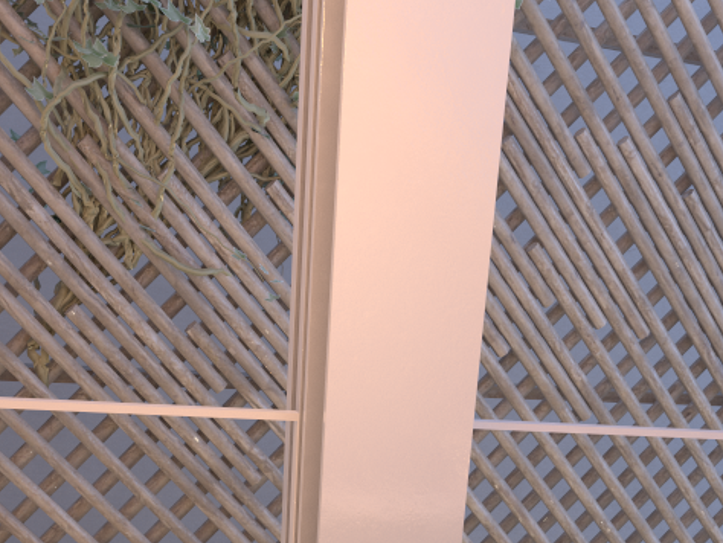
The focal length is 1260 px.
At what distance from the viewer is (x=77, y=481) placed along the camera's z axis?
2706 millimetres

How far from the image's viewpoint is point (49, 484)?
275cm

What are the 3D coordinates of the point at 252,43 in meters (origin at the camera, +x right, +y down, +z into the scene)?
(-0.21, -0.41, 2.84)

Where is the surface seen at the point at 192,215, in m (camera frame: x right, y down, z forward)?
(-0.31, -0.09, 2.60)

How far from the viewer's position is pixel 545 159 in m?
3.07

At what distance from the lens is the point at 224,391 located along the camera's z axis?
4238 mm

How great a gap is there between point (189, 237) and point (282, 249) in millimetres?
225

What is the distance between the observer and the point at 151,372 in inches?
109

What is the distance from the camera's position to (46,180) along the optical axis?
2.67 metres

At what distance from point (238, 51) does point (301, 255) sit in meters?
1.48

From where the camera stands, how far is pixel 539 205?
3076 mm

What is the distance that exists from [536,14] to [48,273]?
5.76 ft

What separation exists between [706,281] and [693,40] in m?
0.52

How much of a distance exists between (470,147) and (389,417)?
0.25 m

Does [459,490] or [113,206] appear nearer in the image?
[459,490]

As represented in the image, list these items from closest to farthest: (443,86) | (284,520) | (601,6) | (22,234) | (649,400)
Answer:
(443,86) < (284,520) < (22,234) < (601,6) < (649,400)

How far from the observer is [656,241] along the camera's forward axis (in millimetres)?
3202

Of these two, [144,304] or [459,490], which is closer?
[459,490]

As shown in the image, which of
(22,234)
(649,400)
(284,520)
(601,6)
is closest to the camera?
(284,520)

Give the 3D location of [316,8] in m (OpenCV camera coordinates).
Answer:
(-0.04, -0.22, 1.30)

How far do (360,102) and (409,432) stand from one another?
0.93 ft

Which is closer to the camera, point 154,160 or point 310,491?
point 310,491

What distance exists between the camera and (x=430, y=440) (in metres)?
1.25
